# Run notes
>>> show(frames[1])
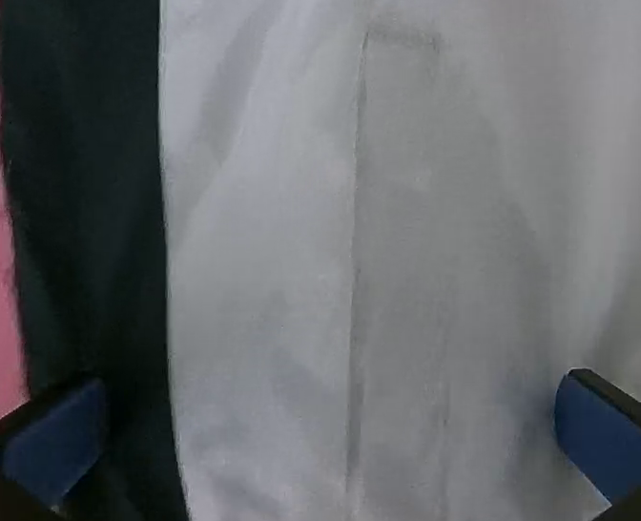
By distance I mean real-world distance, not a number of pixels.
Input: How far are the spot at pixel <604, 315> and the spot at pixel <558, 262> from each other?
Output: 1.6 cm
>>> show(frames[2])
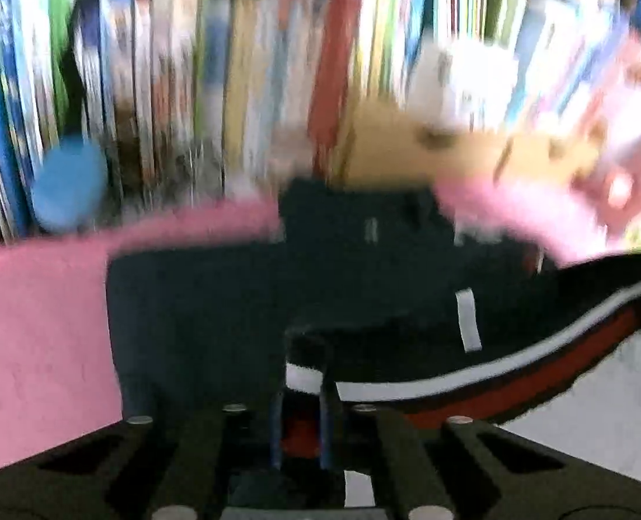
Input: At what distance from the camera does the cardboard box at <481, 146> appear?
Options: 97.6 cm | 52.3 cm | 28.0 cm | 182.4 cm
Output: 52.3 cm
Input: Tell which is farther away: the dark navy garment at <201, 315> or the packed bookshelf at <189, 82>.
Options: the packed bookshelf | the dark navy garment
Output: the packed bookshelf
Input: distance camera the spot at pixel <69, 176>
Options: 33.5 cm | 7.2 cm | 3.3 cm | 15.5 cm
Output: 33.5 cm
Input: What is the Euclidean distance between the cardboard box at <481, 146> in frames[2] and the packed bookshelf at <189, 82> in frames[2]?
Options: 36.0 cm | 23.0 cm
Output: 36.0 cm
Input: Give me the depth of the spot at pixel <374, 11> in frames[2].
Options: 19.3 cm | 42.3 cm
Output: 42.3 cm
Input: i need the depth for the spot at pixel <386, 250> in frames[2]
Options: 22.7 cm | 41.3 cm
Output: 41.3 cm
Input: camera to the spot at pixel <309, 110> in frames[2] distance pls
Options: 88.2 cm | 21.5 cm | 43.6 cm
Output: 43.6 cm
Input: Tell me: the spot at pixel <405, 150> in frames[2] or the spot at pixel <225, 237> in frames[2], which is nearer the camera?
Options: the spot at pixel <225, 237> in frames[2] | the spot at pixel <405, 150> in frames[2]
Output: the spot at pixel <225, 237> in frames[2]
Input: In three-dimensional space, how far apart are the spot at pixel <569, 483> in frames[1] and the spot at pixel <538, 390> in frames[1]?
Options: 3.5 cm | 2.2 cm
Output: 2.2 cm
